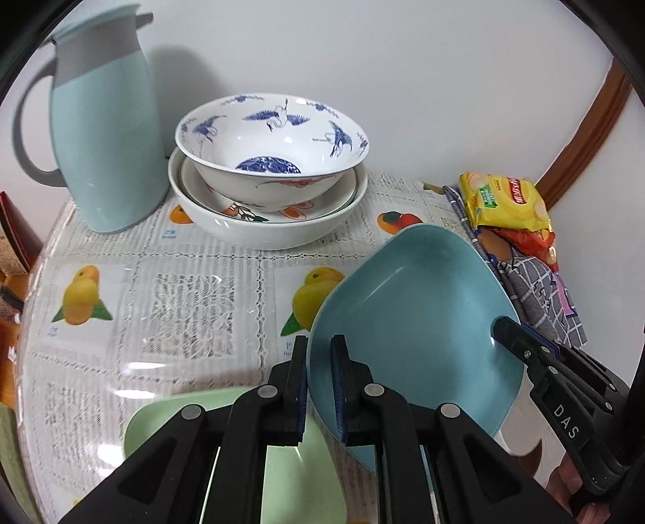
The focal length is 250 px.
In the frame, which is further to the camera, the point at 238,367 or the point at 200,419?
the point at 238,367

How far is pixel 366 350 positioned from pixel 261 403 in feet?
0.251

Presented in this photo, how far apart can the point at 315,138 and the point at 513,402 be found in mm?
316

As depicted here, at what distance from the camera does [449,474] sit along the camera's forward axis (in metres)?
0.045

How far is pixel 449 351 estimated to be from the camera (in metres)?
0.142

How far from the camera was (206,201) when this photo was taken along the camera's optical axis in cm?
19.2

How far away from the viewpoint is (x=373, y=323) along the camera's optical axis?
136 mm

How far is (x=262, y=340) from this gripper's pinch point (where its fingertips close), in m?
0.075

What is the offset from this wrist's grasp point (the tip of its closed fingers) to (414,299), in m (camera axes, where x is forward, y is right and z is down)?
(0.016, 0.060, -0.023)

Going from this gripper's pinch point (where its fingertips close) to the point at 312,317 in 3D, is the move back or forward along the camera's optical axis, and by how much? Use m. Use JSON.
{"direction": "forward", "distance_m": 0.077}

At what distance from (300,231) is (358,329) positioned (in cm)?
9.0

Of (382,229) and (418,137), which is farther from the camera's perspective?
(418,137)

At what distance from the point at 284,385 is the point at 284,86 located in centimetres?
32.2

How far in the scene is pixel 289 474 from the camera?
0.135m

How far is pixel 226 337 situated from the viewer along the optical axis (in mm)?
184

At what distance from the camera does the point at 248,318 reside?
0.645 ft

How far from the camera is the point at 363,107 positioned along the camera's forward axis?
0.913 feet

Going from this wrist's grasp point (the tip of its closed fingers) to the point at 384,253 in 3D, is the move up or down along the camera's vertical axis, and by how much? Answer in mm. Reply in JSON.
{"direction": "up", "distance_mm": 50}

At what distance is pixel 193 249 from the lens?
0.218 m

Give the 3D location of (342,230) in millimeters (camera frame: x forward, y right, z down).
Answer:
(275, 27, -56)

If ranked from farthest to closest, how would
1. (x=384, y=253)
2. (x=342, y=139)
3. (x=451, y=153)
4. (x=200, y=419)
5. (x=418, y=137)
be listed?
(x=451, y=153), (x=418, y=137), (x=342, y=139), (x=384, y=253), (x=200, y=419)

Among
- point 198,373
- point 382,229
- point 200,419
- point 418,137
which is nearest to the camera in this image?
point 200,419

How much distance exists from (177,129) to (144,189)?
0.083 meters

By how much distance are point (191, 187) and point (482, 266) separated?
237mm

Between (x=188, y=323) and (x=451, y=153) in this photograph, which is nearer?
(x=188, y=323)

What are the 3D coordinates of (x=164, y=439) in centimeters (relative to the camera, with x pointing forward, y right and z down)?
(5.0, -4.4, 4.6)

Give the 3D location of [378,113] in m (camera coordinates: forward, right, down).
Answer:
(0.288, 0.085, -0.239)
